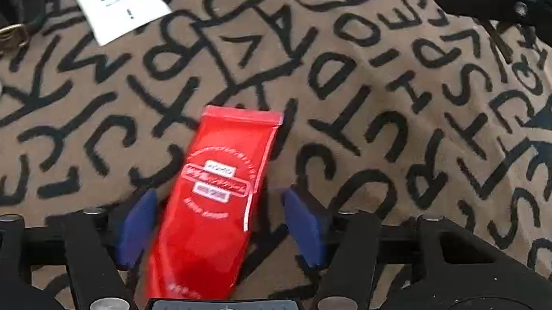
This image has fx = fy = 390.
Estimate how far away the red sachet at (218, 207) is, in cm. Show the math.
Actual span ≈ 3.2 cm
Opposite edges: (169, 195), (254, 217)
Span in pixels = √((254 - 169)² + (217 - 195)²) = 88 px
Depth = focal length · actual span / span in pixels = 390 · 3.2 / 88 = 14.2 cm
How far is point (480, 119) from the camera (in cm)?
18.6
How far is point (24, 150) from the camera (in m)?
0.173
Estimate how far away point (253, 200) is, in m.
0.140
